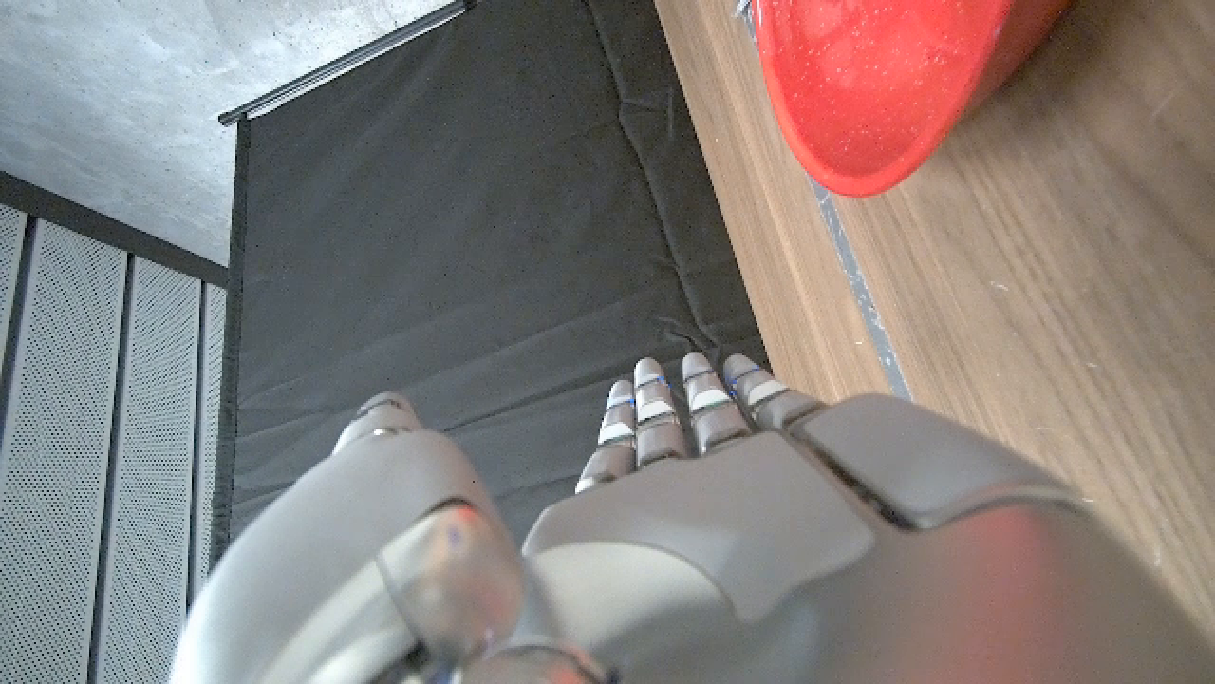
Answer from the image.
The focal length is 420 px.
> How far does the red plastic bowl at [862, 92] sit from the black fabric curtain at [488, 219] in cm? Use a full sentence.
Going straight from the black fabric curtain at [488, 219] to the red plastic bowl at [862, 92] covers 59.5 cm.
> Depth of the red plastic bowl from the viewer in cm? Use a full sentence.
Looking through the camera, the red plastic bowl is about 19.7 cm away.
